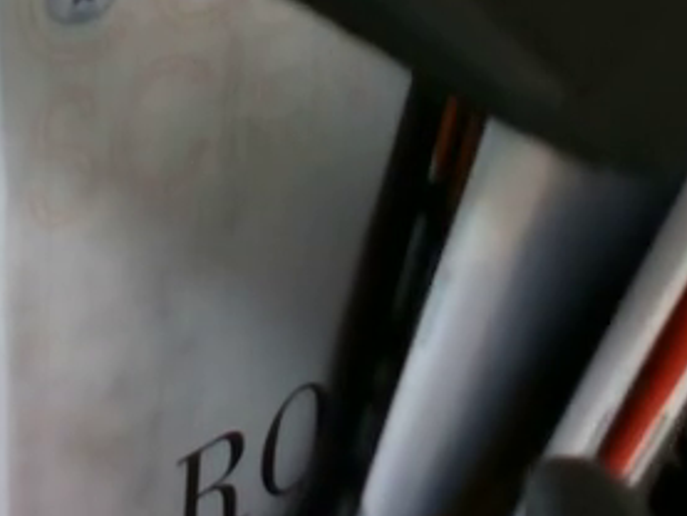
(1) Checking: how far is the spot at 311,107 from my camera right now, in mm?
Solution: 309 mm
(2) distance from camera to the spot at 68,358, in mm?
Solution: 273 mm
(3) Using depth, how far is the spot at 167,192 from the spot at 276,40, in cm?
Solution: 3.7 cm
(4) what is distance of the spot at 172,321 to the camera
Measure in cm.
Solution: 29.6 cm
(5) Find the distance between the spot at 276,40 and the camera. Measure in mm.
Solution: 288 mm
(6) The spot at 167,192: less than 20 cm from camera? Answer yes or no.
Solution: No
